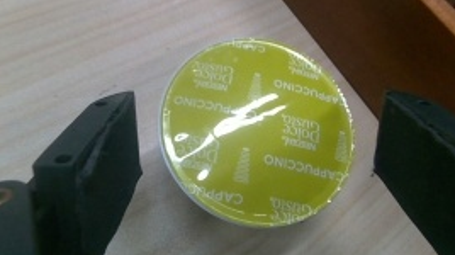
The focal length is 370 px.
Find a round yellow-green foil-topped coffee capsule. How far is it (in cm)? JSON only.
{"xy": [255, 124], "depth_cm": 9.8}
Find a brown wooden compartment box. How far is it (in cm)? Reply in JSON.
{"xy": [403, 43], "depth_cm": 11.8}
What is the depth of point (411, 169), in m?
0.08
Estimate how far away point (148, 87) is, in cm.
13.7
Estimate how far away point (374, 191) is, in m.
0.13
